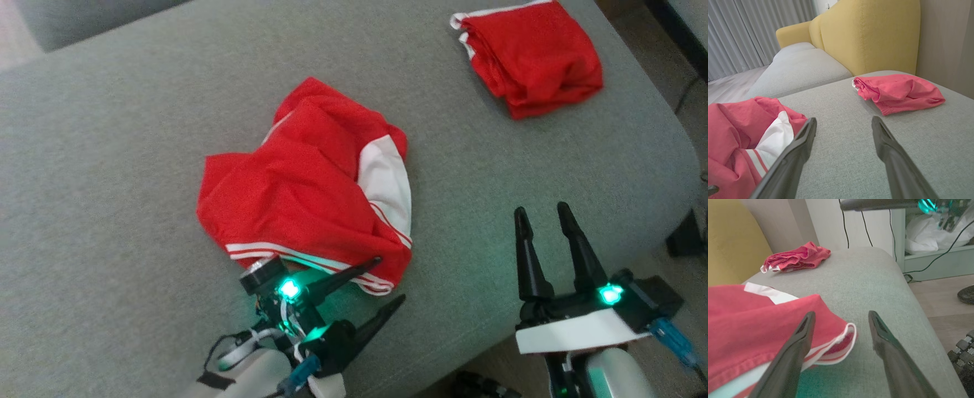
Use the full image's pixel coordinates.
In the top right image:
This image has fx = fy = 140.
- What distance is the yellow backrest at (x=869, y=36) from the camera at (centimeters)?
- Around 58.5 cm.
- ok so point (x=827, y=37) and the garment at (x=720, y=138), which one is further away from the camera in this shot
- Point (x=827, y=37).
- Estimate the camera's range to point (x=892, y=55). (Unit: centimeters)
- Around 63.4 cm.
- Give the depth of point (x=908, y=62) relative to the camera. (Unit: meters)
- Around 0.678 m.
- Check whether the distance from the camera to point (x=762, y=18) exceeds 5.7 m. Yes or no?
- No.
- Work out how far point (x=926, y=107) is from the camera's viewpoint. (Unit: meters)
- Around 0.270 m.
